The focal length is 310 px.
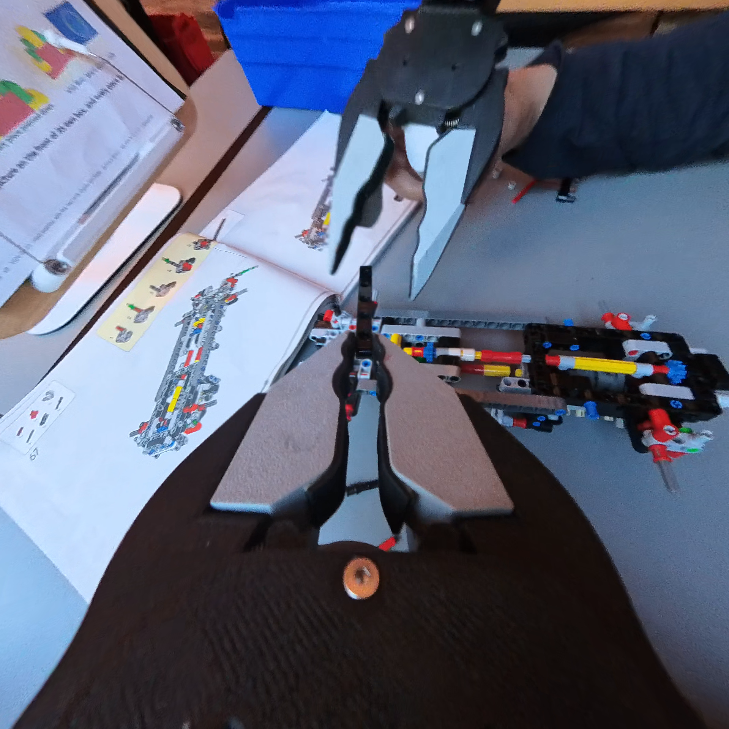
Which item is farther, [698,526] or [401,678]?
[698,526]

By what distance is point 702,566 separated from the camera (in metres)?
0.175

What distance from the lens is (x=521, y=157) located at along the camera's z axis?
0.928 ft

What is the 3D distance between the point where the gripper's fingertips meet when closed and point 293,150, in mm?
360

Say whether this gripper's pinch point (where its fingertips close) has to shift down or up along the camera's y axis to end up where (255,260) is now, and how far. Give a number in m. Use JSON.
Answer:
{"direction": "up", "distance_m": 0.082}

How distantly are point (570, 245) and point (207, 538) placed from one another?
0.350 m

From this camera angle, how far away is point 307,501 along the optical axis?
6.8cm

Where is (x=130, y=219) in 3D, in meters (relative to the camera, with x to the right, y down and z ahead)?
(-0.276, -0.171, 0.360)

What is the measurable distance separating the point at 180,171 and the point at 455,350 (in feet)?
1.433

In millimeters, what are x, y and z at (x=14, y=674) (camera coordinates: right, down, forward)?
(-208, 184, 182)

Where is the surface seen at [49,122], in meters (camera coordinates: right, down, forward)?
(-0.247, -0.189, 0.239)

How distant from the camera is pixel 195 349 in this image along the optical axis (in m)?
0.256

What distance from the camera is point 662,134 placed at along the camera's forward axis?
0.875 feet

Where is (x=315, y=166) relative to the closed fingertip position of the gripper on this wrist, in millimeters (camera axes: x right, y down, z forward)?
(-59, -223, 217)

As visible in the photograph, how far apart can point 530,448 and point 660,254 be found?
0.223 metres

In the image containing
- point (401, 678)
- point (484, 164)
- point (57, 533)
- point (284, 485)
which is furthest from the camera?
point (57, 533)

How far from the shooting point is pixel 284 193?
35.1cm

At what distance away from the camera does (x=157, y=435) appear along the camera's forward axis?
9.12 inches

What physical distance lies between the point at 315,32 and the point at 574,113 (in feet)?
0.997

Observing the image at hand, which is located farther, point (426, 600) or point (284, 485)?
point (284, 485)

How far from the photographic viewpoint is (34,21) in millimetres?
239

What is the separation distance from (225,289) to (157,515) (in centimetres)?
24.7

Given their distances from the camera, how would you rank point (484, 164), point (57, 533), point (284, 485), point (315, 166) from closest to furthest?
point (284, 485) < point (484, 164) < point (57, 533) < point (315, 166)

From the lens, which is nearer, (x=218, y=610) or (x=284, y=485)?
(x=218, y=610)

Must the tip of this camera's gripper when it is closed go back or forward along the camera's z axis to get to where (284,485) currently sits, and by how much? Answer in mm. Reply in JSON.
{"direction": "back", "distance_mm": 84}

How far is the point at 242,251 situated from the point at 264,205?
0.071 m

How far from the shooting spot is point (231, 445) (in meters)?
0.078
